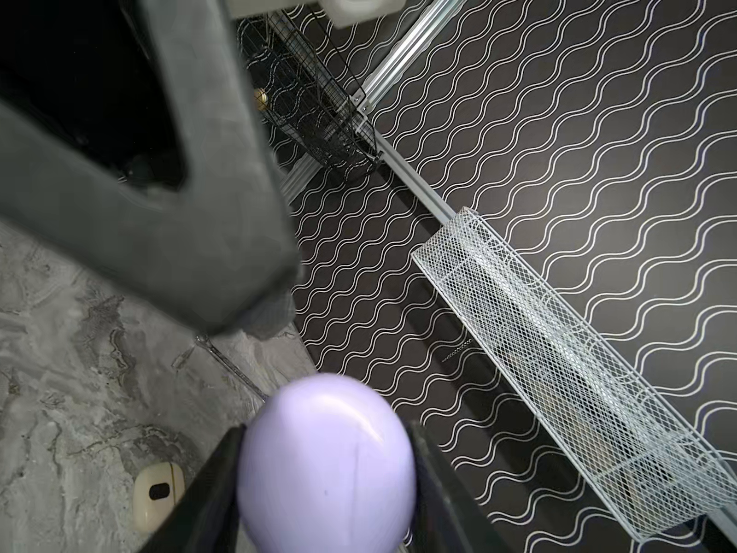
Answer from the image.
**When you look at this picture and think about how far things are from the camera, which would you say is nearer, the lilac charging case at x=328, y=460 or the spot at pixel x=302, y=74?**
the lilac charging case at x=328, y=460

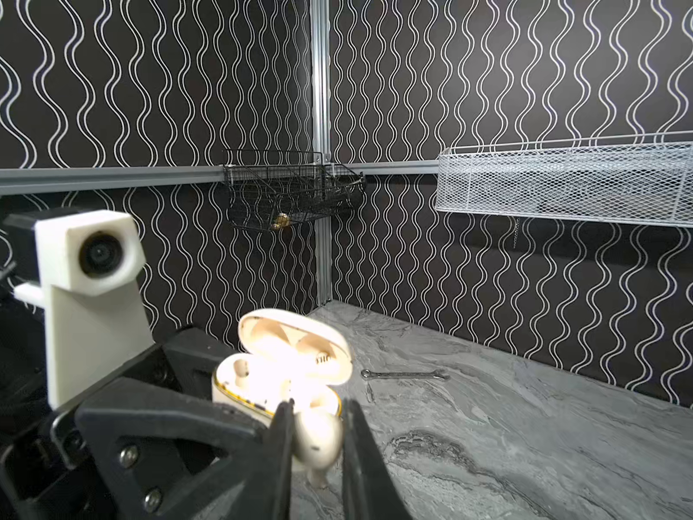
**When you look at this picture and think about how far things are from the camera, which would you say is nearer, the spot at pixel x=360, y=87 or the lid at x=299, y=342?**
the lid at x=299, y=342

